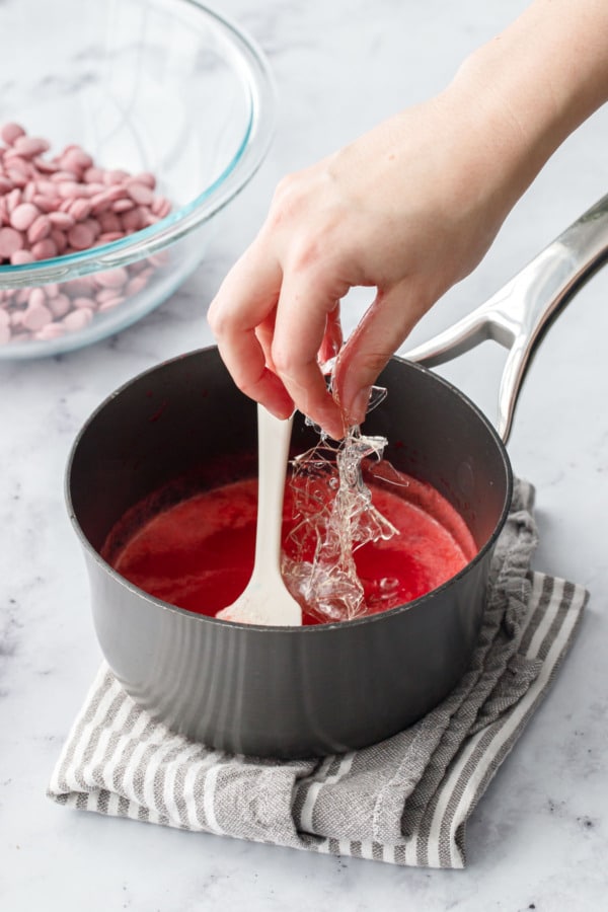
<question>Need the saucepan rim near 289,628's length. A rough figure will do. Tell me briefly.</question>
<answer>About 6 inches.</answer>
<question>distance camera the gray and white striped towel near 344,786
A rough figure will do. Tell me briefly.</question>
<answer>That's 30 inches.</answer>
